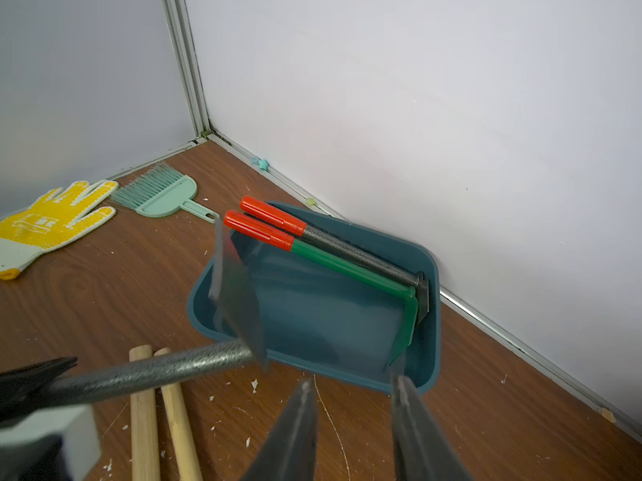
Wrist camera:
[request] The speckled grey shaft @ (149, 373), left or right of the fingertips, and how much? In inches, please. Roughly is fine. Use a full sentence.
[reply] The off-center distance of the speckled grey shaft @ (149, 373) from the gripper centerline is 6in to the left.
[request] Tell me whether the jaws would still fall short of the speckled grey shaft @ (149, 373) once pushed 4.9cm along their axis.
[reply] yes
